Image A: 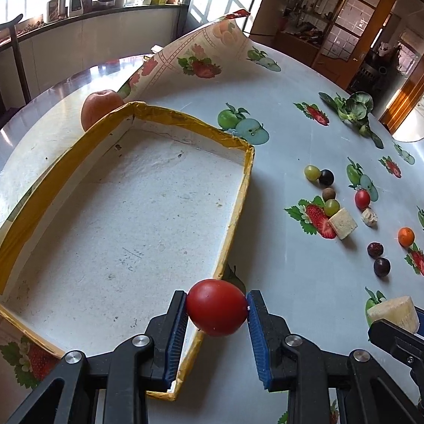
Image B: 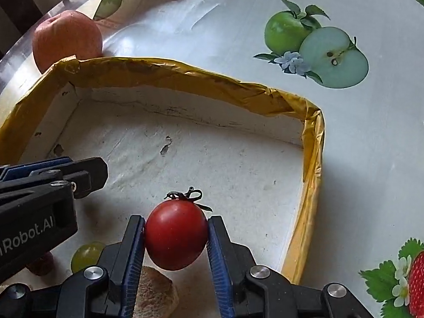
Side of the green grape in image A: right.
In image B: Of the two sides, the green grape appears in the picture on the left.
